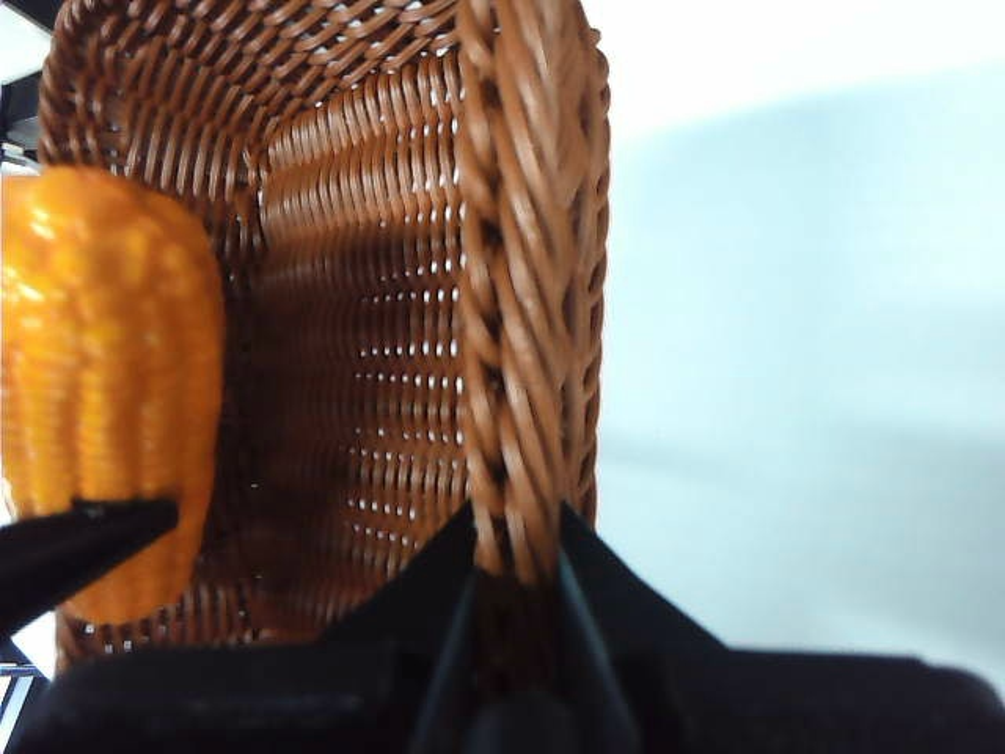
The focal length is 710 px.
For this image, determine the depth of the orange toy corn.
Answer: 16.8 cm
